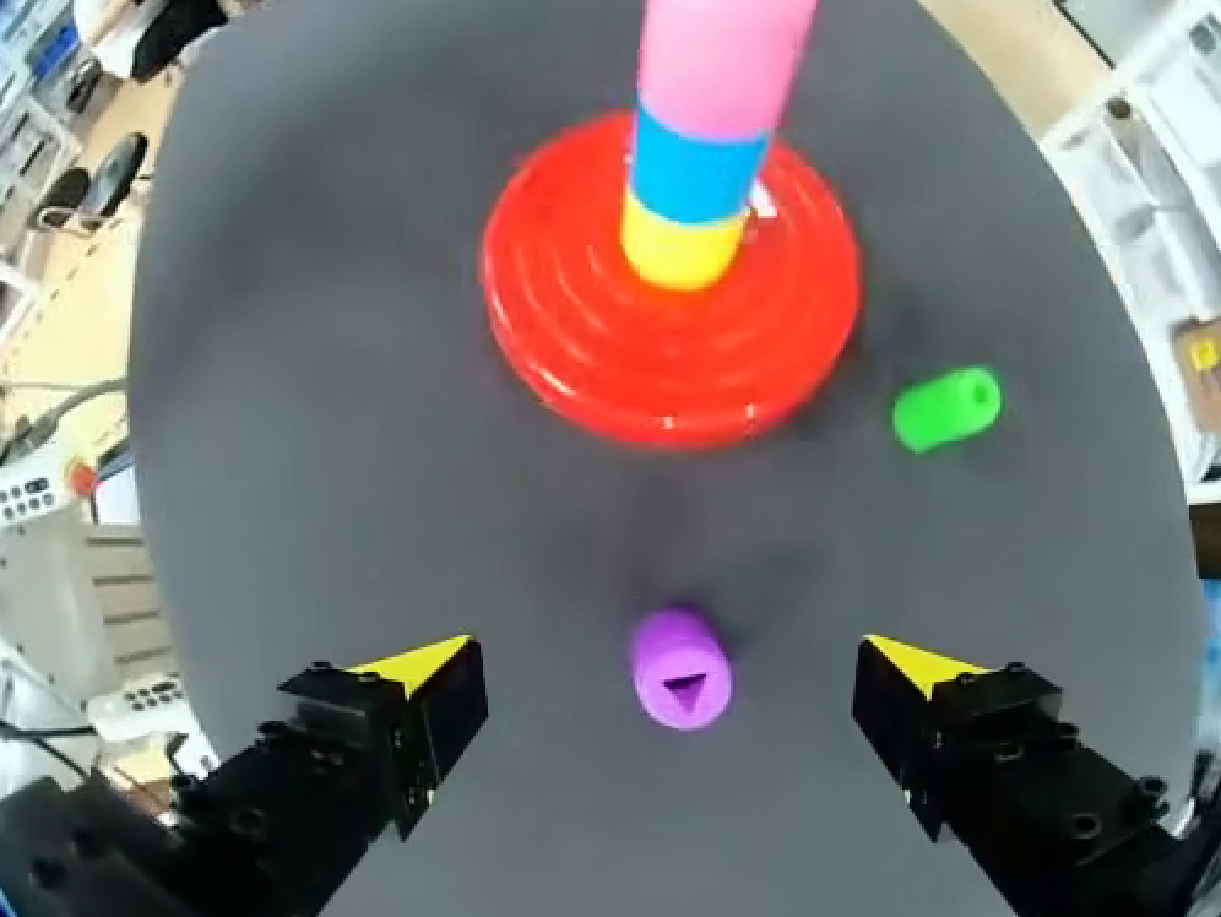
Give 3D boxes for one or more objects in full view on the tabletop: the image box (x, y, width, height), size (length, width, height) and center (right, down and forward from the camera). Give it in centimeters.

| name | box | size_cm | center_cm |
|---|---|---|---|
| purple cylinder | [630, 608, 103, 123] | [3.3, 3.0, 5.5] | [2.2, 7.6, 18.2] |
| green cylinder | [892, 365, 111, 89] | [2.9, 2.4, 5.4] | [14.1, -2.0, 19.1] |

